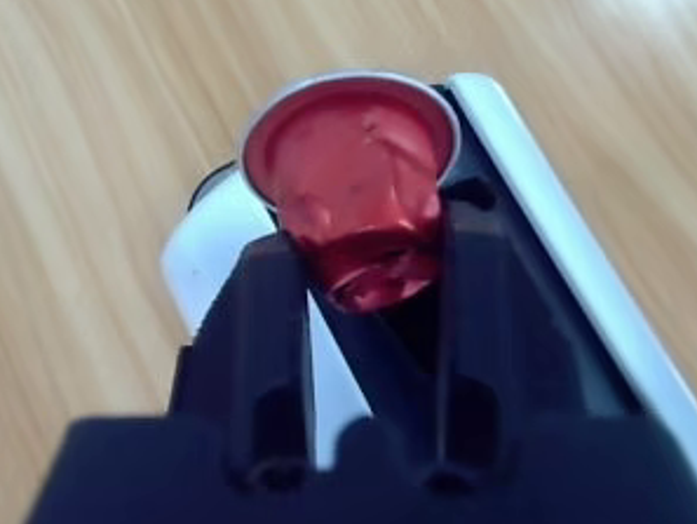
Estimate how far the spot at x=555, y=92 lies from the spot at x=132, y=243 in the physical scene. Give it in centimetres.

Around 24.8 centimeters.

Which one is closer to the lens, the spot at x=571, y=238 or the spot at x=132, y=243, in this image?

The spot at x=571, y=238 is nearer.

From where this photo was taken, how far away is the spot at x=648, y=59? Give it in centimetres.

Its depth is about 40.8 centimeters.

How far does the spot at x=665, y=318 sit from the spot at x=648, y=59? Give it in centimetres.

Straight line: 15.4 centimeters.

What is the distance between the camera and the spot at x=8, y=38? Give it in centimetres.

37.5 centimeters.

